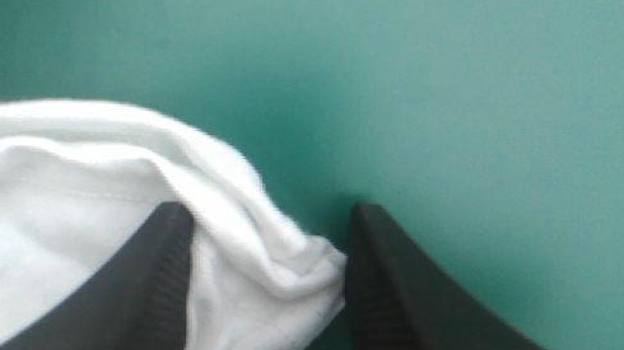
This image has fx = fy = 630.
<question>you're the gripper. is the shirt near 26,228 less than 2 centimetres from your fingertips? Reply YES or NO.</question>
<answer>NO</answer>
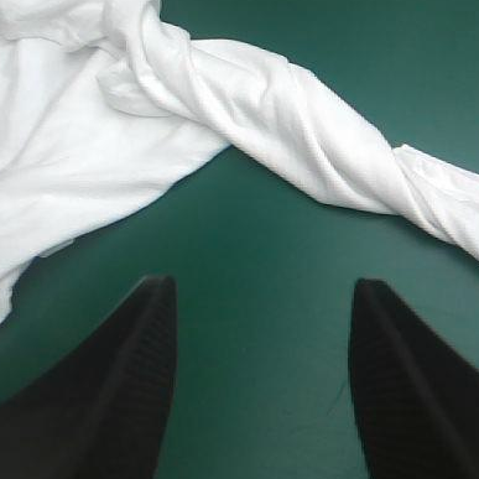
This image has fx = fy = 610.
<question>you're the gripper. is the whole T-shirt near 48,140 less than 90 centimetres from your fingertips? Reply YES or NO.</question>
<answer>YES</answer>
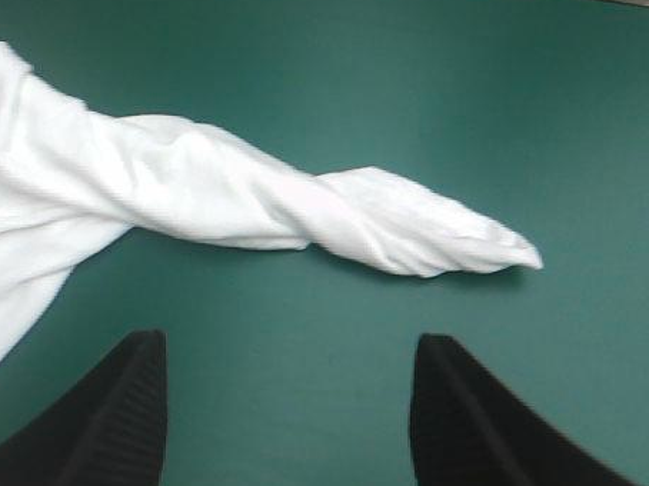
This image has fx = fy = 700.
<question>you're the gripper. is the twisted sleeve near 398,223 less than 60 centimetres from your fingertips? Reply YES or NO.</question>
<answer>YES</answer>
